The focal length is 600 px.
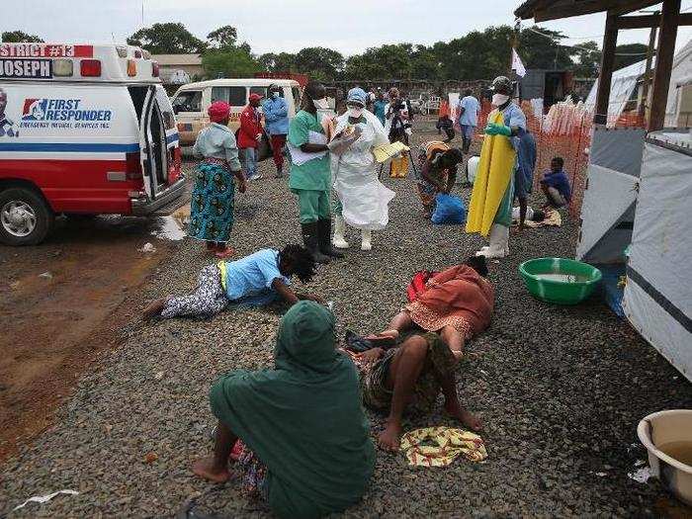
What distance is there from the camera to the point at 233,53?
132ft

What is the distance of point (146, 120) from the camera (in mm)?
7266

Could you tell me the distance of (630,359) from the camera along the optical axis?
4.24 m

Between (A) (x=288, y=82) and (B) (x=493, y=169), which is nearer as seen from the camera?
(B) (x=493, y=169)

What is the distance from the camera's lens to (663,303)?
3682 mm

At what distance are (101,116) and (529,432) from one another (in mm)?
5994

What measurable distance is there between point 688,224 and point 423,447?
200cm

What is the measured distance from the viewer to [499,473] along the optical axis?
304 cm

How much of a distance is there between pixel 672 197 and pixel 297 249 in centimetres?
265

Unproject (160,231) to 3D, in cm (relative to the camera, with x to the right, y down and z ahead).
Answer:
(-270, -40, 869)

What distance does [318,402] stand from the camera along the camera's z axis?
99.0 inches

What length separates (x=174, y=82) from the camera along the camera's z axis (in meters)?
18.4

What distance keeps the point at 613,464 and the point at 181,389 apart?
103 inches

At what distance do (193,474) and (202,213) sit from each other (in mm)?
4167

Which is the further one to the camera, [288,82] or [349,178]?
[288,82]

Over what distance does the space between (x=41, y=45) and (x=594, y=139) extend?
21.0ft

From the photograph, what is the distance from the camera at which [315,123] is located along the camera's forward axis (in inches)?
244

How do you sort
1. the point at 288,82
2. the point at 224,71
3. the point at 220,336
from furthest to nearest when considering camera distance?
the point at 224,71 → the point at 288,82 → the point at 220,336

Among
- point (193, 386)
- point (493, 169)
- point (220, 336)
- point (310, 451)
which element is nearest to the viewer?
point (310, 451)

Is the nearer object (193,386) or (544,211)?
(193,386)

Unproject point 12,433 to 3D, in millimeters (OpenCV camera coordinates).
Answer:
(-2034, 1061, 3639)

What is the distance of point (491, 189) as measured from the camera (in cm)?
627

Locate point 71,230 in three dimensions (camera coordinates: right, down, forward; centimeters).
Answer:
(-394, -41, 857)
